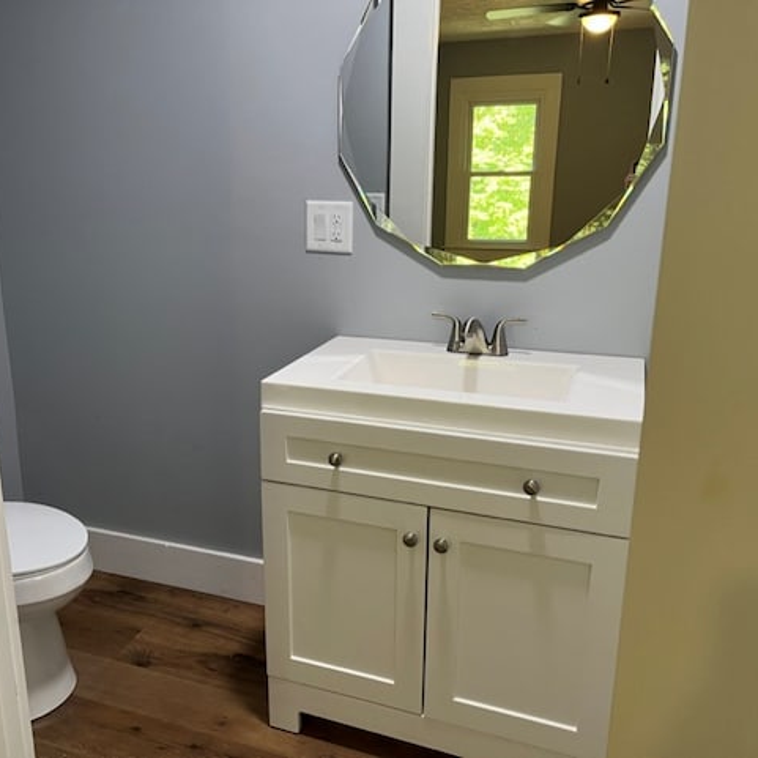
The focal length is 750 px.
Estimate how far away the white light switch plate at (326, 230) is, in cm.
197.3
